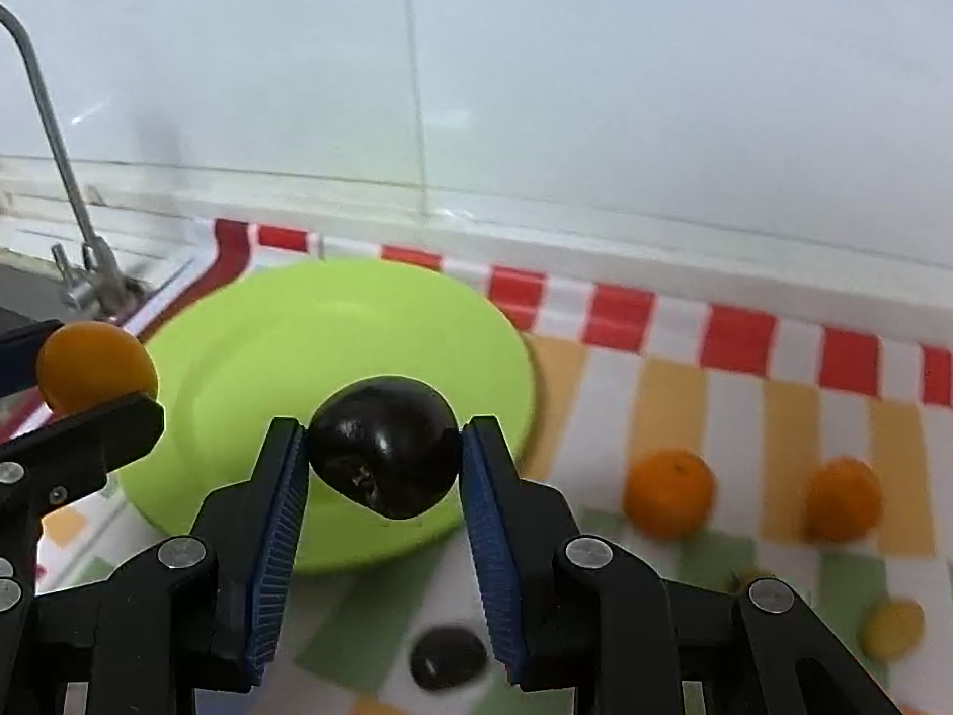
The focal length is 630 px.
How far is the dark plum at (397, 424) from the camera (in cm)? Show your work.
Physical size ≈ 2.7 cm
Endpoints: (354, 501), (422, 380)
Apparent size = √((422 - 354)² + (501 - 380)²) = 139 px
Distance from the camera = focal length · physical size / apparent size = 630 · 2.7 / 139 = 12.2 cm
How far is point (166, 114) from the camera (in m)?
0.45
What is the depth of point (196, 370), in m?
0.34
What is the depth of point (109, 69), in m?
0.44
